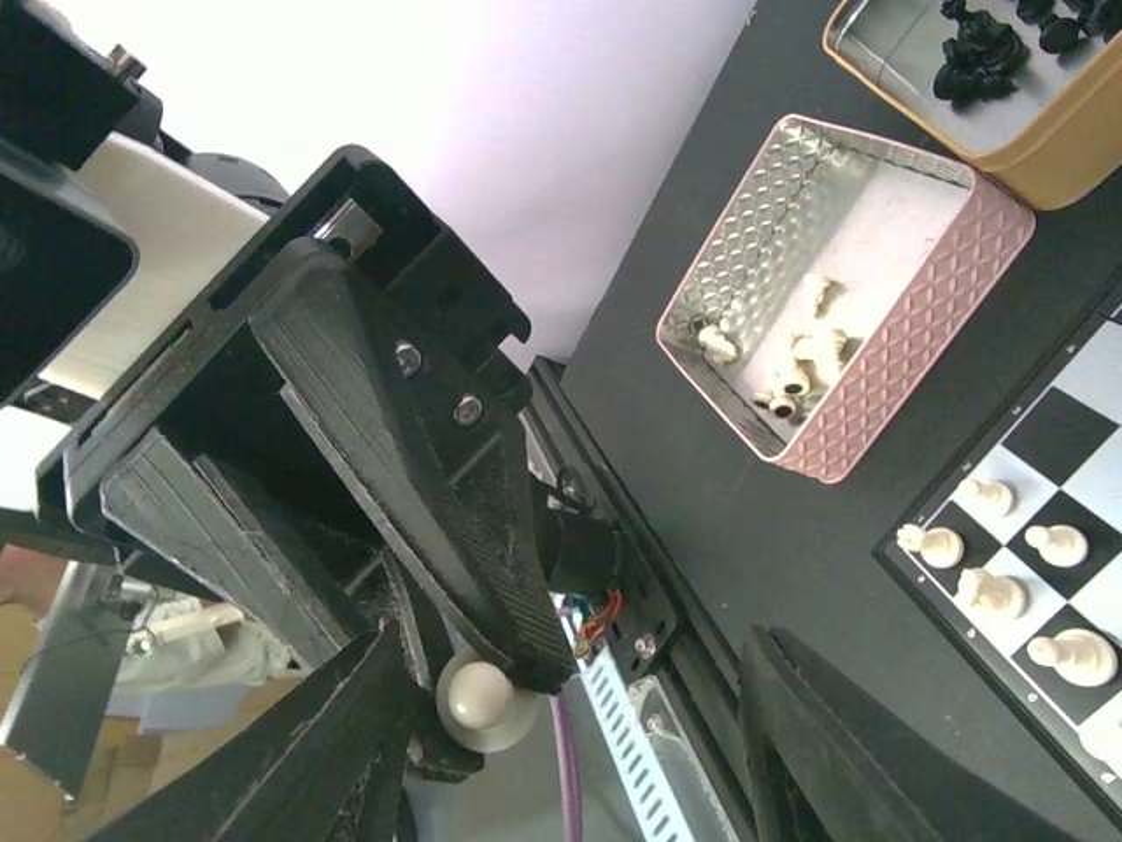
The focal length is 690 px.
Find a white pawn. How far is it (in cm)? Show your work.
Pixel: (1061, 544)
Opposite edges: (1031, 546), (1087, 546)
Size in the image = 1087 − 1031 = 56 px
Physical size ≈ 2.2 cm
Depth = focal length × physical size / size in the image = 690 × 2.2 / 56 = 27.1 cm
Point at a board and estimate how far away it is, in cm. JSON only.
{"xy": [1054, 448], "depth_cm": 27.7}
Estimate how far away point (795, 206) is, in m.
0.47
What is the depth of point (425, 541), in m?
0.10
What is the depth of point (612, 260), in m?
0.76
